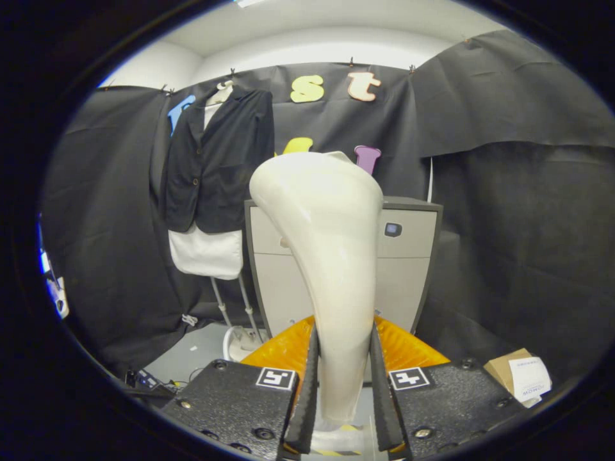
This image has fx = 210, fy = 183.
Measure the garment steamer at <323, 257> to the black blazer at <216, 160>, straight line. No need to be exact. -> 642 millimetres
The spot at pixel <190, 250> vs the grey cabinet at <409, 257>: is the first one nearer the camera? Answer yes or no. -> no
The square black-and-white markers at <275, 378> vs the dress form at <206, 253>, which is nearer the lens? -> The square black-and-white markers are closest.
For the spot at pixel <350, 92> and the garment steamer at <323, 257>, which is farther from the camera? -> The spot at pixel <350, 92> is further.
How much distance lies between the spot at pixel <471, 146> and the grey cabinet at <409, 257>, point to point? No need to be exact. -> 568 millimetres or so.
What depth would a depth sensor at the camera report for the black blazer at <216, 160>? No need to be exact. -> Looks like 609 millimetres.
What is the distance between the camera and the spot at pixel <471, 146>? No need to be exact. -> About 553 millimetres from the camera.
how far the square black-and-white markers at <275, 378> from the dress form at <206, 253>
No need to be exact. -> ~669 millimetres
